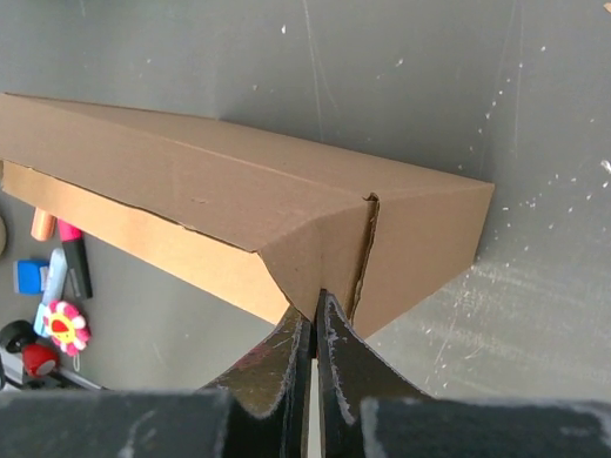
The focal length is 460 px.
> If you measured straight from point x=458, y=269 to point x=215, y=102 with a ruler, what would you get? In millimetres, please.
Roughly 277 millimetres.
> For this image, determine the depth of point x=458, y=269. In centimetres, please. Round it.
Roughly 29 centimetres.
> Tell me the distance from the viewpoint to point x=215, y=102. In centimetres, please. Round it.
Roughly 44 centimetres.
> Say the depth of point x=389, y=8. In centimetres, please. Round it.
Roughly 35 centimetres.
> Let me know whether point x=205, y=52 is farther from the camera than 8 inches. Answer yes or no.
Yes.
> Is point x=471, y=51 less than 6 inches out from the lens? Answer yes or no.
No.
